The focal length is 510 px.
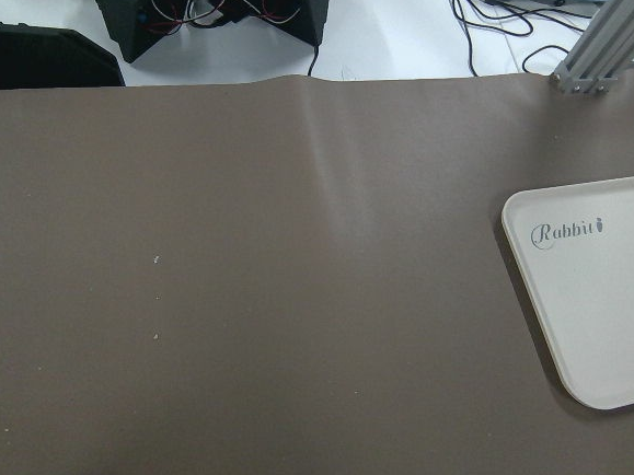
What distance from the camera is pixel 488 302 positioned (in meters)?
0.480

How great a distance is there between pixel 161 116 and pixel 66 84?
0.398 ft

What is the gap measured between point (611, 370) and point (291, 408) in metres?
0.296

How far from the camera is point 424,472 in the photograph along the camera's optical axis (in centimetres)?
41.0

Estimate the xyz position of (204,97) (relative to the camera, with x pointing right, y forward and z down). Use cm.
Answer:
(-12.0, 54.8, -14.9)

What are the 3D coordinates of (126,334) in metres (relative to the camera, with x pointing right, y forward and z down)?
(-0.161, 0.434, 0.082)

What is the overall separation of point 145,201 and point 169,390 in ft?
0.587

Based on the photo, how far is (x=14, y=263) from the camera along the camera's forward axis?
17.77 inches

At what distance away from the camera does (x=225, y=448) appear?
404mm

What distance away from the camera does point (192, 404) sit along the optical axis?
0.416 metres

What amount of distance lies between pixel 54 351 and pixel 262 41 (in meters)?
0.503

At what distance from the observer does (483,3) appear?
81.4cm

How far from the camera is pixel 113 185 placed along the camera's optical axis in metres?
0.493

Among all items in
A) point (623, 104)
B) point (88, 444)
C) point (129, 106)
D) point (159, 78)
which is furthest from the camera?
point (159, 78)

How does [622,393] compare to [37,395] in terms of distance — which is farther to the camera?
[622,393]

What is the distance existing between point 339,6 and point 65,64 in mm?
420

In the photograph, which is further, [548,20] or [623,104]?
[548,20]

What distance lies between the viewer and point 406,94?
0.578 meters

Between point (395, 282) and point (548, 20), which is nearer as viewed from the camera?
point (395, 282)

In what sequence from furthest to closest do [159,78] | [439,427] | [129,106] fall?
1. [159,78]
2. [129,106]
3. [439,427]

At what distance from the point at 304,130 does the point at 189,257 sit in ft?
0.601

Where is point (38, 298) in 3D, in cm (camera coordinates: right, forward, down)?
(-23.8, 44.0, 5.2)

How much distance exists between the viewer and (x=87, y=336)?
16.96 inches
